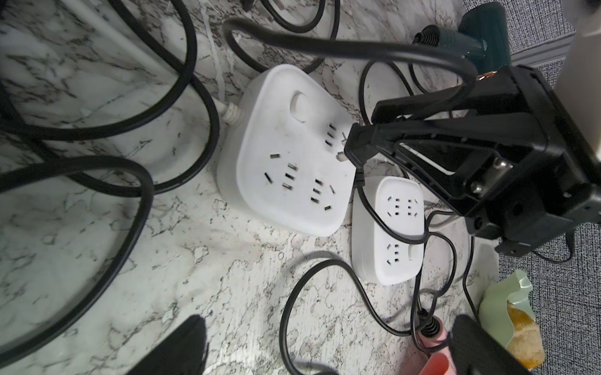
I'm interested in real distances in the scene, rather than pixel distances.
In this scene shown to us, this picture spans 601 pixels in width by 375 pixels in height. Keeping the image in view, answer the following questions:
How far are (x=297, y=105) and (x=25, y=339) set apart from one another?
159 millimetres

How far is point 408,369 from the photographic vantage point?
31.2 cm

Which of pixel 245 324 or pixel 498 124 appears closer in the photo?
pixel 498 124

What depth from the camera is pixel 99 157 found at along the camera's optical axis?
12.4 cm

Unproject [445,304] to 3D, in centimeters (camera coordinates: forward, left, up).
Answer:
(38.8, -21.8, -16.3)

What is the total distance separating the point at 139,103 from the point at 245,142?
2.19 inches

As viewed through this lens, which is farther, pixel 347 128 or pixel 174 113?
pixel 347 128

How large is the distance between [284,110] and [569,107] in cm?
15.0

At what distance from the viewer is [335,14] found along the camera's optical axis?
0.234 m

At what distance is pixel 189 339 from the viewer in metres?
0.096

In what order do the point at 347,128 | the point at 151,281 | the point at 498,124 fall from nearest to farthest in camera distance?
1. the point at 498,124
2. the point at 151,281
3. the point at 347,128

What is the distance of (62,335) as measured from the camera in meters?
0.126

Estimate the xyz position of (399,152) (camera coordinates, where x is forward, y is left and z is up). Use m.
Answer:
(0.146, -0.057, 0.019)

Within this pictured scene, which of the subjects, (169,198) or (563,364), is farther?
(563,364)

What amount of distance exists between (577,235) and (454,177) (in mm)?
656

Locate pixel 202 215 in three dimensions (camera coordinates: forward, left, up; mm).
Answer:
(163, 56, -15)

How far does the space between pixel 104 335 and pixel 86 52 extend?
0.403 ft

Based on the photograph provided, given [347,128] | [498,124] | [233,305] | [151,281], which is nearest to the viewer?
[498,124]

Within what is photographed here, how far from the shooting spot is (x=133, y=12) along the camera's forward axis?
141 millimetres

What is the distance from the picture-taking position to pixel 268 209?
0.158 m

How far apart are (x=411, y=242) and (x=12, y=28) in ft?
0.939

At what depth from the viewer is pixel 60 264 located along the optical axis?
125 millimetres

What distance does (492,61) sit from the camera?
410 mm
